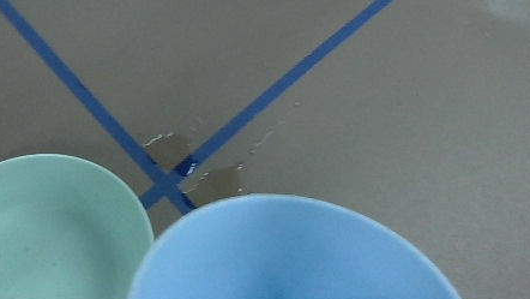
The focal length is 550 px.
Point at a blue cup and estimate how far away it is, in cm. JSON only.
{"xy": [264, 283], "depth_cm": 17.6}
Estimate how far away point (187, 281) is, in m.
0.164
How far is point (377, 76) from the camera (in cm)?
45.3
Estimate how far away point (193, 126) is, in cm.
39.4
